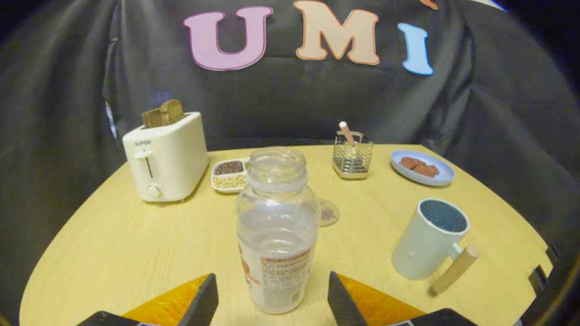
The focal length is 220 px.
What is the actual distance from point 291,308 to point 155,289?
180 millimetres

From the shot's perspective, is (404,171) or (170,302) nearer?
(170,302)

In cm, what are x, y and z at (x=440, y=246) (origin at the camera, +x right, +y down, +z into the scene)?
(18.5, 10.5, 20.2)

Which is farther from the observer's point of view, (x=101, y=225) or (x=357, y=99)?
(x=357, y=99)

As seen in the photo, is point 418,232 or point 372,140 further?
point 372,140

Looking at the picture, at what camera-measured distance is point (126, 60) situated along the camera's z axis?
0.545 m

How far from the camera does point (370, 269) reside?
0.264 metres

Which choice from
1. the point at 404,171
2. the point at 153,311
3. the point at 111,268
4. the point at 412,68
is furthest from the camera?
the point at 412,68

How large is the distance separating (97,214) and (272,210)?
1.528ft

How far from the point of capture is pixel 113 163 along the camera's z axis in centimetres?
61.6

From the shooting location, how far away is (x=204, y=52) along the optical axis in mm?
633

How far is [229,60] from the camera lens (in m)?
0.667

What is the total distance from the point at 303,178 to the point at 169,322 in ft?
0.386

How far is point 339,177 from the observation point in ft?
1.739

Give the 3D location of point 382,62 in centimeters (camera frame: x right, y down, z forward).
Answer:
(37.6, -48.5, 76.5)

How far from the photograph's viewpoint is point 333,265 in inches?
10.67

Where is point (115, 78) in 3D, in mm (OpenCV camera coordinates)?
(-611, -387, 555)

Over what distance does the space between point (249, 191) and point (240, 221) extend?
0.023m

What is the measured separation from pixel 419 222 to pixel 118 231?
482mm

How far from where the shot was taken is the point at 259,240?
128 mm

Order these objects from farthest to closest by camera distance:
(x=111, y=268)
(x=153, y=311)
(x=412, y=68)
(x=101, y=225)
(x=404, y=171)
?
1. (x=412, y=68)
2. (x=404, y=171)
3. (x=101, y=225)
4. (x=111, y=268)
5. (x=153, y=311)

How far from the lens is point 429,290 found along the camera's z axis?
0.210m

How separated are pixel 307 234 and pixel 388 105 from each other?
87.3 cm
